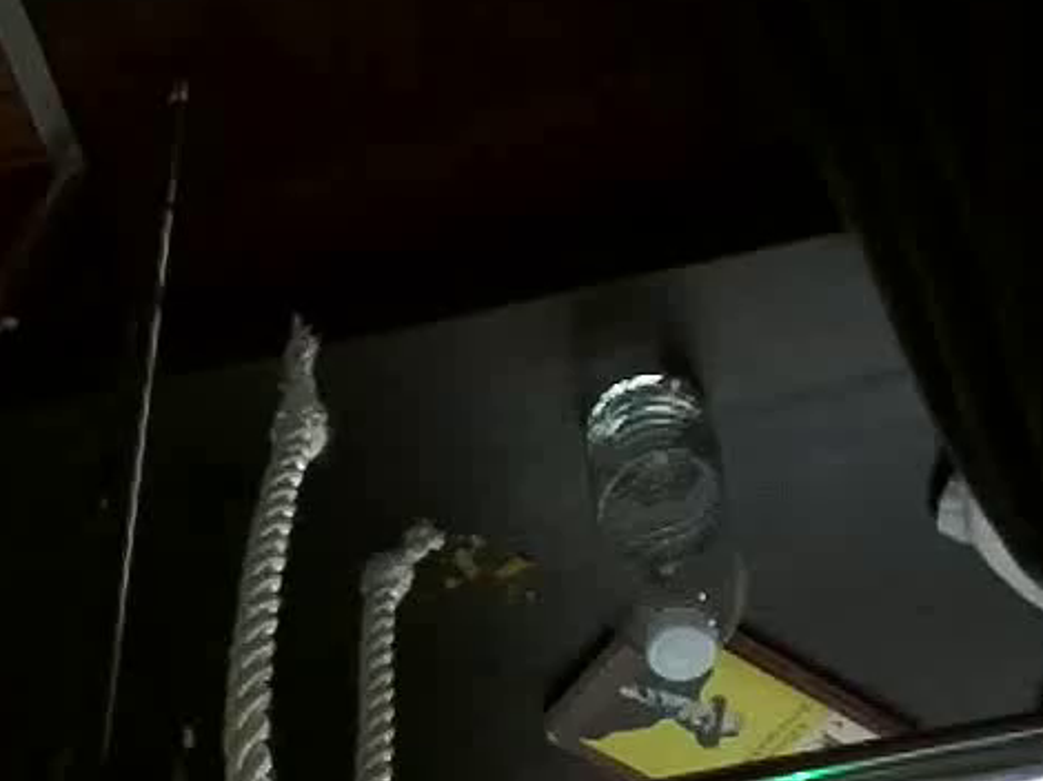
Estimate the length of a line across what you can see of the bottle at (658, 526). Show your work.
Actual size: about 5.0 cm
Opposite edges: (609, 537), (721, 513)
Apparent size = sqrt((721 - 609)^2 + (537 - 513)^2) = 115 px
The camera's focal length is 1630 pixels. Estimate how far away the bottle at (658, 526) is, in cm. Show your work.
Distance from the camera = focal length * actual size / apparent size = 1630 * 5.0 / 115 = 70.9 cm
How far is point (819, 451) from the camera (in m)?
0.806
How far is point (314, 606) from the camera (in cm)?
88.6
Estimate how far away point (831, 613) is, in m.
0.860
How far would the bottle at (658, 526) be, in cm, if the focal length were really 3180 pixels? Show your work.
Distance from the camera = focal length * actual size / apparent size = 3180 * 5.0 / 115 = 138.3 cm
